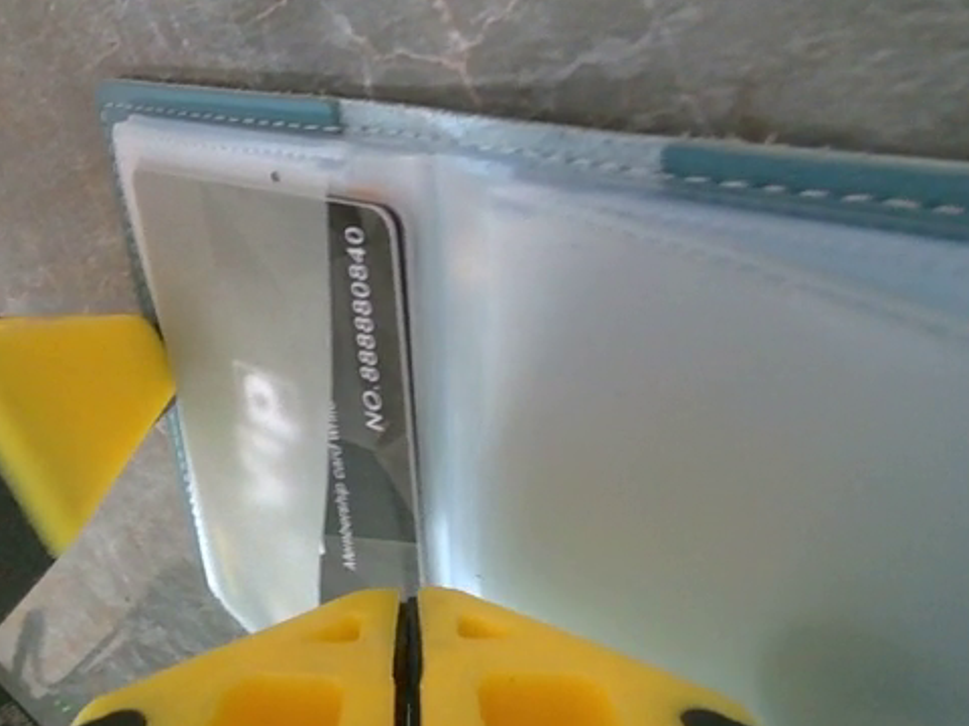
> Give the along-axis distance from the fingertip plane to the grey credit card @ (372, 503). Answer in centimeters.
Looks like 1.8 cm.
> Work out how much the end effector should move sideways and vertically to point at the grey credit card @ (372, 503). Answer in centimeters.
0.5 cm left and 0.3 cm up in the gripper's frame.
